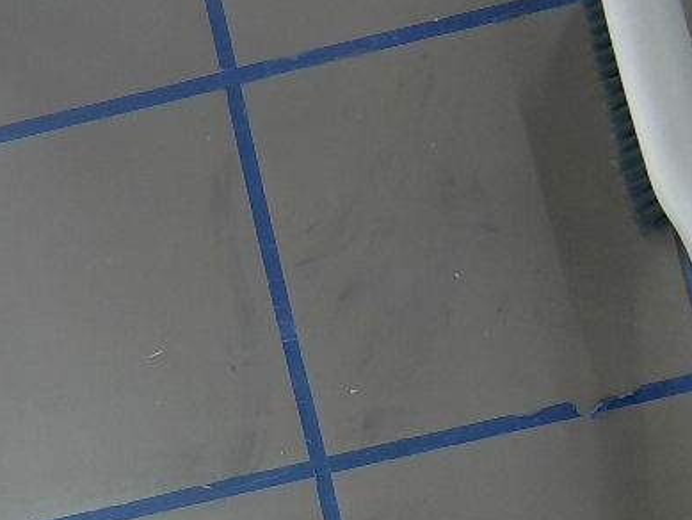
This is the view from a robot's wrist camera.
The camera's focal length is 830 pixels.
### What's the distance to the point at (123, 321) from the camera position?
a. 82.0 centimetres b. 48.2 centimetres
b

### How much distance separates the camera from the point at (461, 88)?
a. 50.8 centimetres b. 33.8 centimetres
a

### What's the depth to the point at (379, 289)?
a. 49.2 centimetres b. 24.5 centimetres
a

